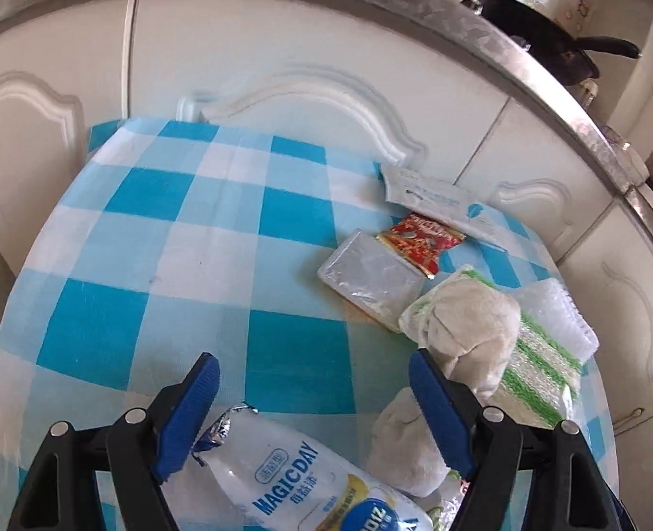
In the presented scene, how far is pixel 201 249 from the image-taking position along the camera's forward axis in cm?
16.7

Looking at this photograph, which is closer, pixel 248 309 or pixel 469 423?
pixel 469 423

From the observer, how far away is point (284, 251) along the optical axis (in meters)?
0.19

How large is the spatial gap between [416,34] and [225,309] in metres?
0.29

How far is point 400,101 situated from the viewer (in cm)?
27.1

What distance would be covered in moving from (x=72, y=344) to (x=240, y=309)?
9.6cm

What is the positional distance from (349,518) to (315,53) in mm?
323

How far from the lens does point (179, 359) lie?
123 mm

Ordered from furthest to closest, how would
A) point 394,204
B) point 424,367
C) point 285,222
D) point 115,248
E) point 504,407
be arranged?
point 394,204 > point 285,222 > point 115,248 > point 504,407 > point 424,367

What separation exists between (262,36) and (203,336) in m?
0.26

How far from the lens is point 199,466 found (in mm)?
96

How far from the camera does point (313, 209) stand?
0.746 ft

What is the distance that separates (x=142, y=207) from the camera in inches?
6.73

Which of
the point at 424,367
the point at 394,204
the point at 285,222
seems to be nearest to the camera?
the point at 424,367

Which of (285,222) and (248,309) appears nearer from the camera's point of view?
(248,309)

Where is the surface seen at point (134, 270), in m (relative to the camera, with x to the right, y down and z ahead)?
(-0.109, 0.002, 0.142)

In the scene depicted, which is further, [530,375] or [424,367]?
[530,375]

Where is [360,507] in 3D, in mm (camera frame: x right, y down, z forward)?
(12, 80, 73)

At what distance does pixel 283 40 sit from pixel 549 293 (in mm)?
311

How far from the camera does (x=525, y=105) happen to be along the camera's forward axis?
263 mm

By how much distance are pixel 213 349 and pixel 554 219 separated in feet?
1.91

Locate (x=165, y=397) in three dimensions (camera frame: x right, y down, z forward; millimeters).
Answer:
(-50, 41, 75)

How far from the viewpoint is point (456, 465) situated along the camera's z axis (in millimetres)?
64
